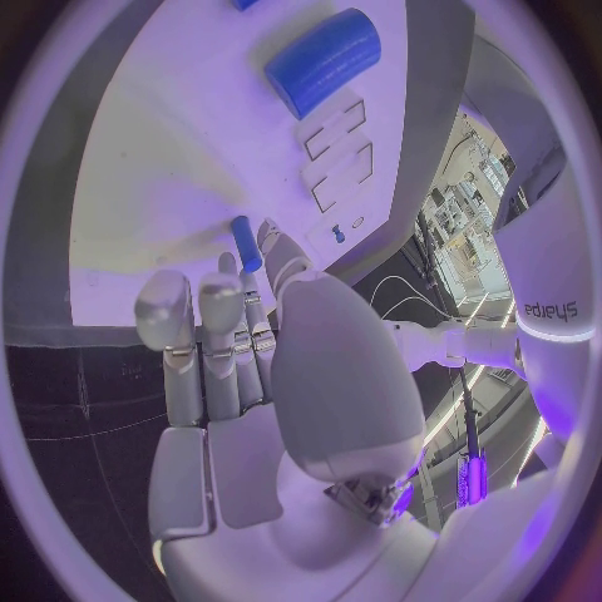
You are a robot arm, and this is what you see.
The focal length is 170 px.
Q1. What depth does the camera see pixel <302, 151> at? In inches, please. Number only.
A1. 4.9

Q2. Work out how far pixel <277, 156> is from the camera's viewpoint. In inches, please. Number only.
A2. 4.6

Q3. Tell me the distance from the viewpoint to pixel <162, 195>. In inches, please. Number only.
A3. 3.6

Q4. Is the camera more than 8 inches away from pixel <154, 225>? True or false?
A4. False.

Q5. the depth at pixel <444, 235>? In inches, please. Number only.
A5. 89.9

Q6. depth check: pixel <420, 335> vs pixel <227, 186>, which is farther
A6. pixel <420, 335>

